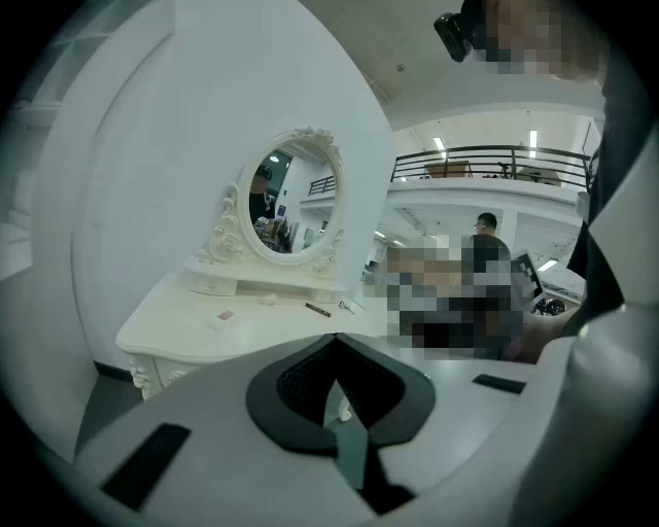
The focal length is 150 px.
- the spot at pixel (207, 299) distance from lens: 0.457 meters
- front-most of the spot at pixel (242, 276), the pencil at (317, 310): The spot at pixel (242, 276)
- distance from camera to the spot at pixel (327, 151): 0.723 meters
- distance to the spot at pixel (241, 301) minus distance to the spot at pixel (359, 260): -0.561 meters
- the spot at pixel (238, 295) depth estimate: 0.568 meters
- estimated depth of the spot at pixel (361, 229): 1.028 meters
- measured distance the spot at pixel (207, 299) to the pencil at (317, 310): 0.444 meters
